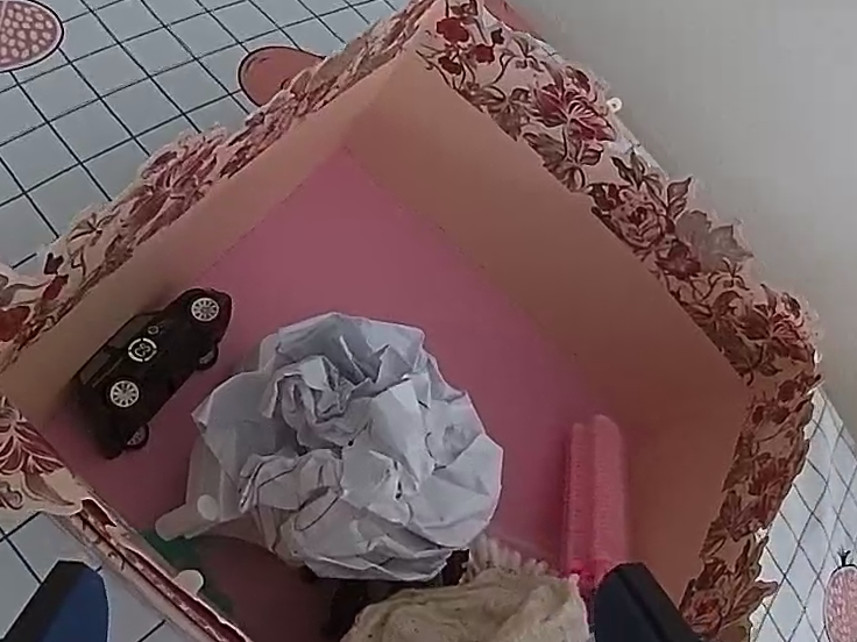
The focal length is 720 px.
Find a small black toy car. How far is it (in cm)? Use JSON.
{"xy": [132, 376], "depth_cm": 23.6}
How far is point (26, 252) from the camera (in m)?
0.27
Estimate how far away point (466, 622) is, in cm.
20.2
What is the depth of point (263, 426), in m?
0.21
